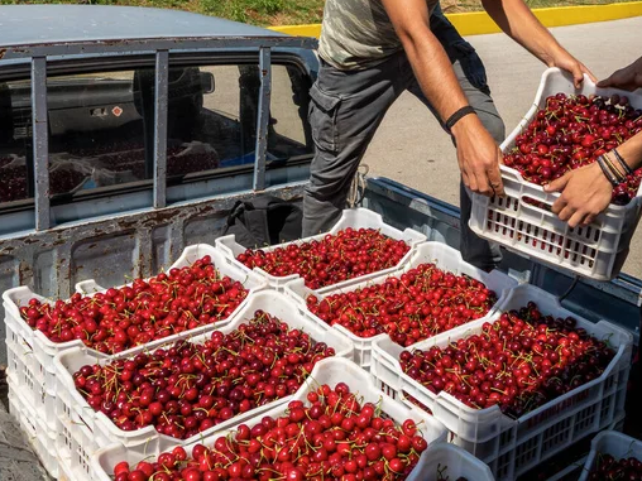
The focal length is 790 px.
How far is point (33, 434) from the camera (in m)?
3.170
